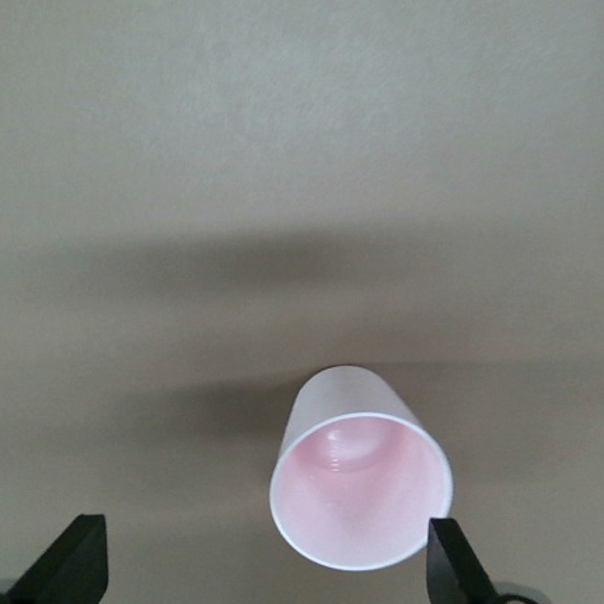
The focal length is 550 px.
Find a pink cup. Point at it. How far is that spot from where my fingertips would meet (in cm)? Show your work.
Where the fingertips would meet: at (270, 529), depth ≈ 16.4 cm
Pink cup: at (360, 479), depth ≈ 29.5 cm
Ahead = object depth - fingertip depth = 29.5 - 16.4 = 13.1 cm
Right of the fingertips ≈ 4.1 cm
Down from the fingertips ≈ 2.2 cm
Distance = sqrt(ahead^2 + right^2 + down^2) = sqrt(13.1^2 + 4.1^2 + 2.2^2) = 13.9 cm
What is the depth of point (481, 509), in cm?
32.8
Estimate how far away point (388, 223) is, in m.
0.276
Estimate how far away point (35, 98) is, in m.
0.254
